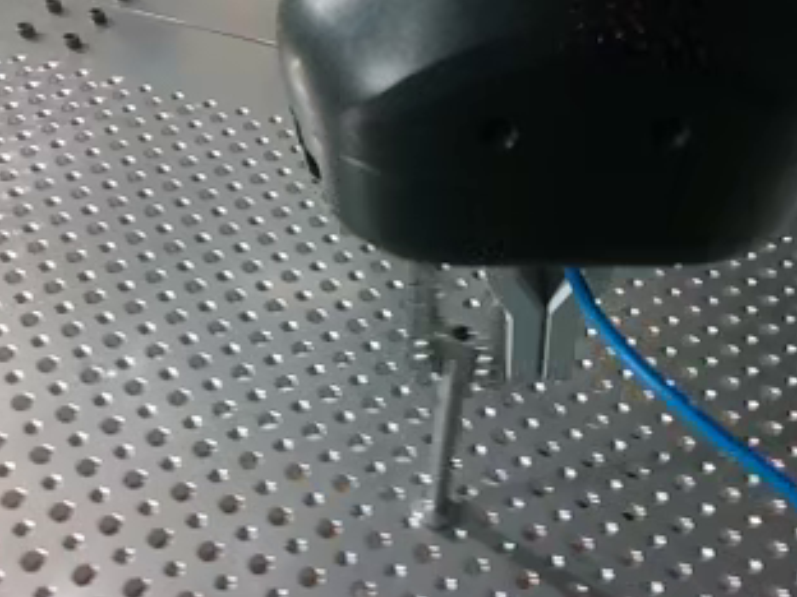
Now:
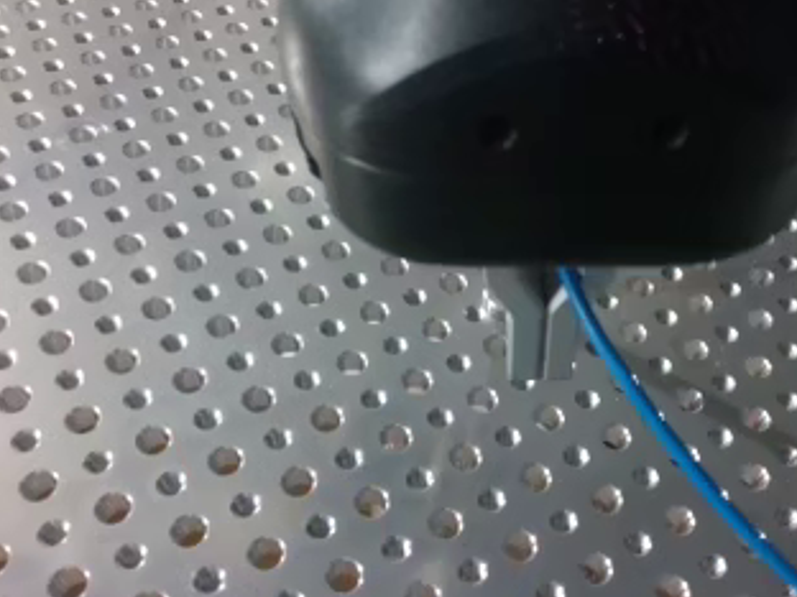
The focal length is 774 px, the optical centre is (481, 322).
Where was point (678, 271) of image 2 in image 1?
[569, 471]
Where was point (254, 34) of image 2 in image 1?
[228, 261]
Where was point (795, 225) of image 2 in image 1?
[667, 419]
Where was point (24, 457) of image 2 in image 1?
out of view
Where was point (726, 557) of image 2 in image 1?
out of view
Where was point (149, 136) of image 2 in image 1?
[145, 373]
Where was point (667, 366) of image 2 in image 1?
[556, 560]
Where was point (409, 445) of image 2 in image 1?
out of view
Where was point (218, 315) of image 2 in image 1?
[204, 540]
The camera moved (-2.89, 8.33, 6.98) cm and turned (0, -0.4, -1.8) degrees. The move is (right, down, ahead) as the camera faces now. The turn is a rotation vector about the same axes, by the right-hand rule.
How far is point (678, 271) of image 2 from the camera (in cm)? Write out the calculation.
In image 1: (569, 471)
Lens distortion: small
Without the rotation = (569, 471) rotated by (0, 0.4, 1.8) degrees = (570, 474)
Shift in y = 474 − 271 = 203 px
Pixels from centre = 474 − 322 = 152 px
Depth = (focal length × move down − pixels from centre × move ahead) / shift = (774 × 8.33 − 152 × 6.98) / 203 = (6447.42 − 1060.96) / 203 = 5386.46 / 203 = 26.5 cm
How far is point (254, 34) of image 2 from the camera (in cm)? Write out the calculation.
In image 1: (228, 261)
Lens distortion: small
Without the rotation = (228, 261) rotated by (0, 0.4, 1.8) degrees = (236, 253)
Shift in y = 253 − 34 = 219 px
Pixels from centre = 253 − 322 = -69 px
Depth = (focal length × move down − pixels from centre × move ahead) / shift = (774 × 8.33 − (-69) × 6.98) / 219 = (6447.42 − (-481.62)) / 219 = 6929.04 / 219 = 31.6 cm
